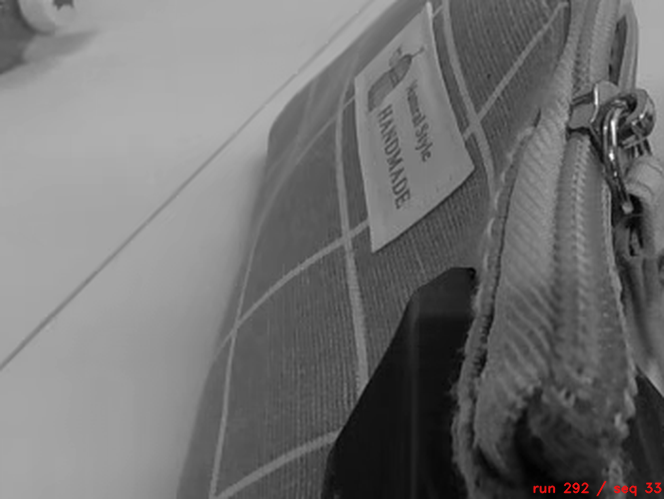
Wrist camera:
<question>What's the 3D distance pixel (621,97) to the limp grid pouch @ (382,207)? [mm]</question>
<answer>around 61 mm</answer>
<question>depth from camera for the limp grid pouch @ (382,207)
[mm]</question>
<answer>around 144 mm</answer>
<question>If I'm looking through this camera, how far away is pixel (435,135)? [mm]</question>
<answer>around 141 mm</answer>
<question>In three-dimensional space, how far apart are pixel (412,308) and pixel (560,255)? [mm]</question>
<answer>around 17 mm</answer>
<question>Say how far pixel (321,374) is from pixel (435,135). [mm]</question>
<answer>around 49 mm</answer>
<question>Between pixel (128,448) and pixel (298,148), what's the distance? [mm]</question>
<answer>around 88 mm</answer>
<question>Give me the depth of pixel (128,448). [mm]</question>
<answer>around 183 mm</answer>
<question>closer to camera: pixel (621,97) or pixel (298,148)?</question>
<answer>pixel (621,97)</answer>
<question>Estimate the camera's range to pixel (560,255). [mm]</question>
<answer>around 68 mm</answer>
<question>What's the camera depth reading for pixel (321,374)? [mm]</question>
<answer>around 133 mm</answer>
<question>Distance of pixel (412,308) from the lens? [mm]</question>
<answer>around 77 mm</answer>
